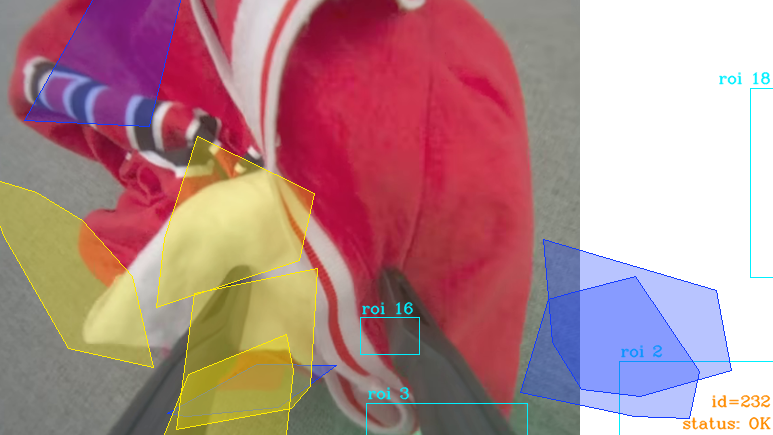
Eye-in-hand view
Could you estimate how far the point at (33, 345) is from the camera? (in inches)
5.9 inches.
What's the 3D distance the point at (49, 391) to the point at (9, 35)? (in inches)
11.4 inches.
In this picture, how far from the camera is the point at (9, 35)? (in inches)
10.8 inches.
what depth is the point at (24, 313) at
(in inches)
6.2 inches.
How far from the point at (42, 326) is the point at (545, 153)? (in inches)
9.3 inches.
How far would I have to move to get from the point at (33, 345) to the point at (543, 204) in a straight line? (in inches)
8.9 inches.
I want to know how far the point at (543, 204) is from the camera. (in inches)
5.1 inches.
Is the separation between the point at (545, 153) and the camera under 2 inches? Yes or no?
No.
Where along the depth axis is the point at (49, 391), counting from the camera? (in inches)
5.5 inches.
